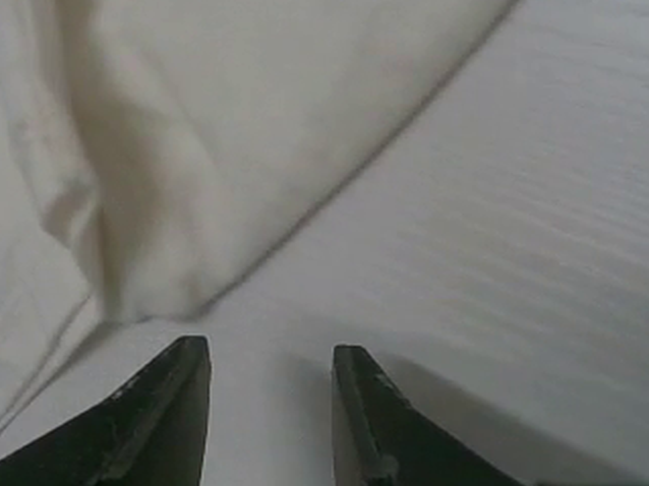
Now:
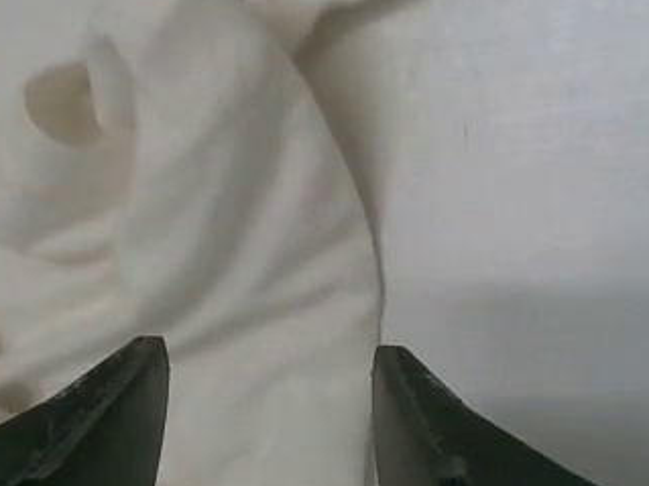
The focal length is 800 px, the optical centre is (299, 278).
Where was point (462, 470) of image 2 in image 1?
on the gripper
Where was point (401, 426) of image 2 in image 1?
on the gripper
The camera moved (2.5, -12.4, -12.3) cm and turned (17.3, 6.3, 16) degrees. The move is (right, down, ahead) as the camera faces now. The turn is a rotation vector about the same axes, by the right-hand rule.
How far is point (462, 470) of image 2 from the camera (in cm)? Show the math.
Match in image 1: it moves with the camera, so can't triangulate
Estimated depth ~ 8.8 cm
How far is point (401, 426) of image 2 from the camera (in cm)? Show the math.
Match in image 1: it moves with the camera, so can't triangulate
Estimated depth ~ 11.1 cm
